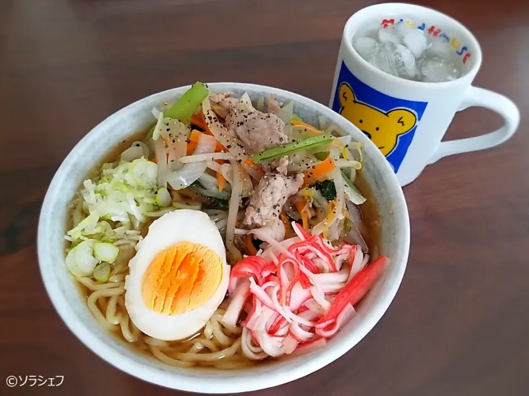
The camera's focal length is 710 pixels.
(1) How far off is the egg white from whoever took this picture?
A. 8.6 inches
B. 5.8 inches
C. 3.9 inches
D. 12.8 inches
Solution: D.
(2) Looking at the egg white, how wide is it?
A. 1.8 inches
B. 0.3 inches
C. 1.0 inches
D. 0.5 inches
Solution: A.
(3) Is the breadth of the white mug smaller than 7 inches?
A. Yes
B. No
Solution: A.
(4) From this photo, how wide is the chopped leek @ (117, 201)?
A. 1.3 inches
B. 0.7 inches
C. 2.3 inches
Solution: A.
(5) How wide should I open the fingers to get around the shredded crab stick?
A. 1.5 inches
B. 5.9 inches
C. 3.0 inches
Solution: C.
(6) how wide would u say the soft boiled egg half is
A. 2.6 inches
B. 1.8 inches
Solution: B.
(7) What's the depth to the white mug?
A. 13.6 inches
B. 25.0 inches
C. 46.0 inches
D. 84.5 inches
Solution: A.
